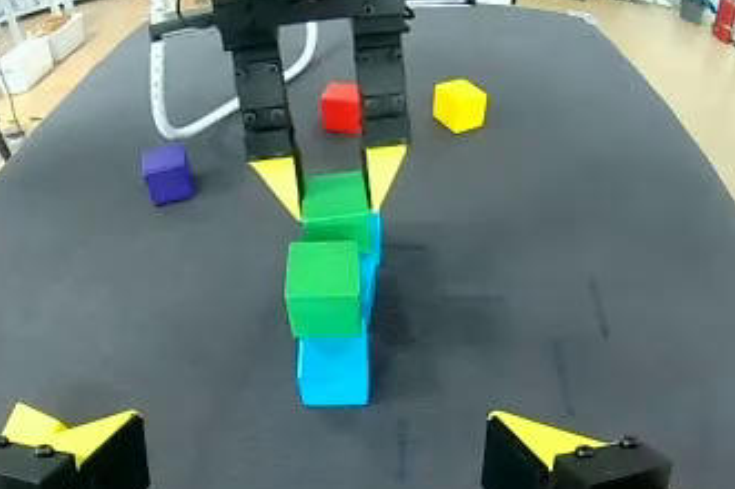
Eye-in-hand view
If the camera image were flipped horizontally, on which side of the green cube seen at (325, 270) would the purple cube seen at (167, 172) appear, left or right? Format: JSON
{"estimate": "right"}

If you slide a sheet of paper up over the printed photo from its bottom edge, which of the purple cube seen at (167, 172) or the green cube seen at (325, 270) gets hidden first? Format: JSON
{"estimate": "the green cube"}

In standard image pixel coordinates, would the check x(the purple cube seen at (167, 172)) < x(the yellow cube seen at (458, 105)) pass? Format: JSON
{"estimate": "yes"}

Cutting the photo along a vertical line between the yellow cube seen at (458, 105) and the red cube seen at (340, 103), which half, right or left, would the yellow cube seen at (458, 105) end up in? Format: JSON
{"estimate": "right"}

Moving straight at a fixed speed, which of the red cube seen at (340, 103) or the green cube seen at (325, 270) would take the camera fewer seconds to touch? Format: JSON
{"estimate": "the green cube"}

